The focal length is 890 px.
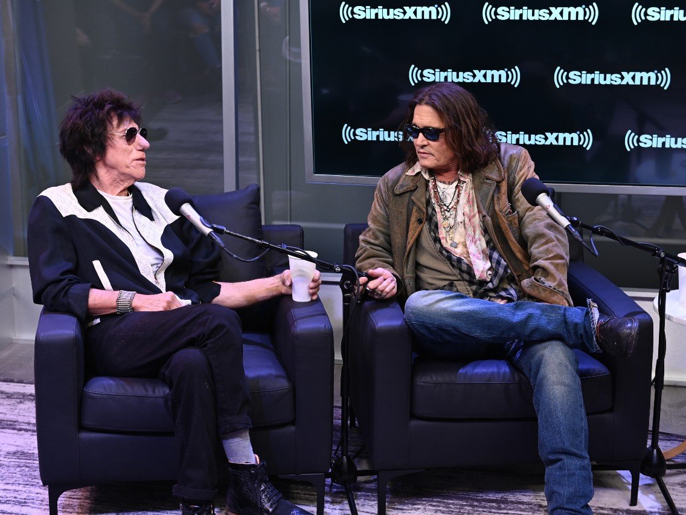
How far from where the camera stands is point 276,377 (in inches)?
109

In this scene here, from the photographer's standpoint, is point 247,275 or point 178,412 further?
point 247,275

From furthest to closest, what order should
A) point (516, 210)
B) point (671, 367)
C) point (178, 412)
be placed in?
point (671, 367) > point (516, 210) > point (178, 412)

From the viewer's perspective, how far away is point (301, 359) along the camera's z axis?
2.77 m

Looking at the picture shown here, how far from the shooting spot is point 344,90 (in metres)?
3.63

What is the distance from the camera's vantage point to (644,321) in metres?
2.79

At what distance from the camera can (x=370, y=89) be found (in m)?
3.62

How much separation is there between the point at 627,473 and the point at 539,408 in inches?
26.4

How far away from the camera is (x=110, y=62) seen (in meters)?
4.18

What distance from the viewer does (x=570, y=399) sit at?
2.69 m

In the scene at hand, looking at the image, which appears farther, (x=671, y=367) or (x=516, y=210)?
(x=671, y=367)

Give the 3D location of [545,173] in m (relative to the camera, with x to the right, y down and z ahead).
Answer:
(0.82, -0.34, 3.62)

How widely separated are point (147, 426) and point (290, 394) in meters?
0.44

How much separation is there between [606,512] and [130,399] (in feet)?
5.09

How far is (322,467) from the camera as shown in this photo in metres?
2.84

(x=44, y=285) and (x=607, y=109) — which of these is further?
(x=607, y=109)

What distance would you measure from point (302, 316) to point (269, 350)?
280 mm

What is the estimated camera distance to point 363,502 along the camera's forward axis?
2960 mm

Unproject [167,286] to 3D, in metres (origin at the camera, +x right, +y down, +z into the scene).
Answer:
(-0.60, 0.10, 3.05)

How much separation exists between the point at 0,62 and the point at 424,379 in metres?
2.66

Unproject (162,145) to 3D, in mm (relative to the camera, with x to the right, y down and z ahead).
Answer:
(-859, -532, 4234)

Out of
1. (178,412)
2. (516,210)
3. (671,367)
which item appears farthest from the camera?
(671,367)

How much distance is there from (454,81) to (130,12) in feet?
5.19
